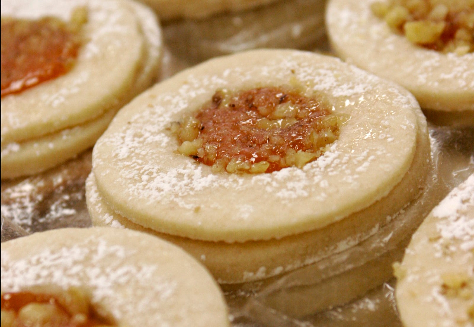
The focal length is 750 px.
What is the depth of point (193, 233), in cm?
13.2
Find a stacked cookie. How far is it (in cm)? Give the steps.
Pixel: (262, 199)
Edges: (86, 185), (427, 152)
Size in the image = √((427 − 86)² + (185 − 152)²) = 343 px
Real size ≈ 6.3 cm
Depth = focal length × real size ÷ size in the image = 750 × 6.3 ÷ 343 = 13.8 cm
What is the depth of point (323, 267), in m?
0.135
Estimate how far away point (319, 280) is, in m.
0.135
